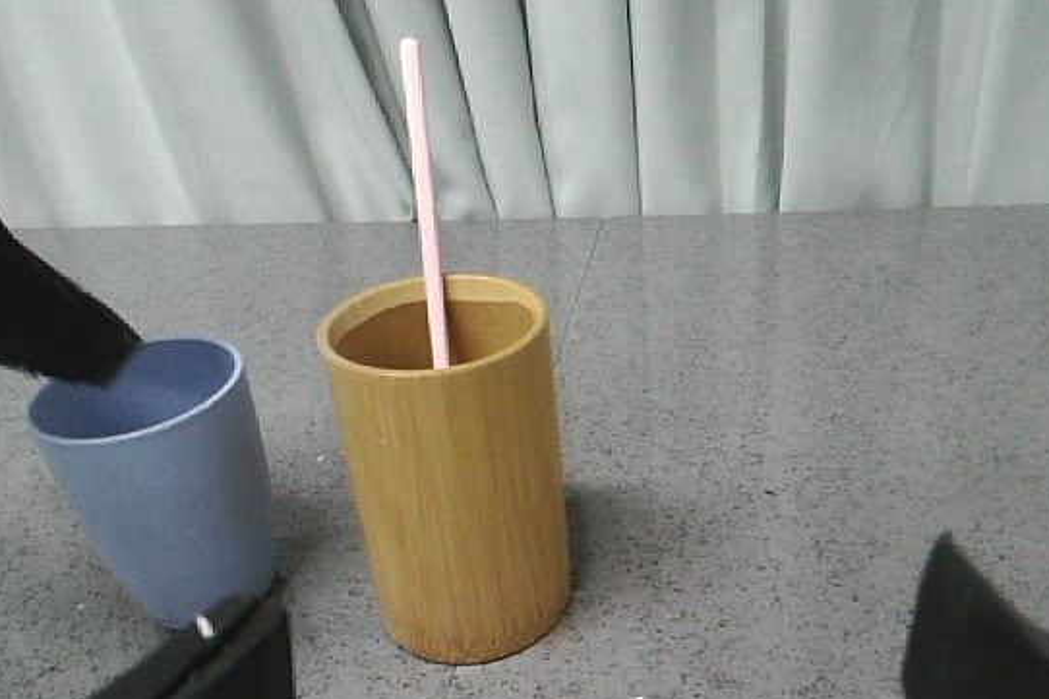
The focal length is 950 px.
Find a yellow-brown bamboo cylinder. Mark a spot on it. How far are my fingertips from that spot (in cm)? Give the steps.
Where the fingertips would meet: pixel (598, 655), depth: about 11.7 cm
Yellow-brown bamboo cylinder: pixel (449, 446), depth: about 31.8 cm
Forward = object depth - fingertip depth = 31.8 - 11.7 = 20.1 cm
Right of the fingertips: about -4.4 cm
Down from the fingertips: about -1.4 cm
Total distance = sqrt(forward^2 + right^2 + down^2) = sqrt(20.1^2 + (-4.4)^2 + (-1.4)^2) = 20.6 cm
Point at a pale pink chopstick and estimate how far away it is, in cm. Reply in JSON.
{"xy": [422, 198], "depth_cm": 33.1}
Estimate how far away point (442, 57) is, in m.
0.724
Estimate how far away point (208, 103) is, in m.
0.770
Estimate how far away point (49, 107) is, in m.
0.802
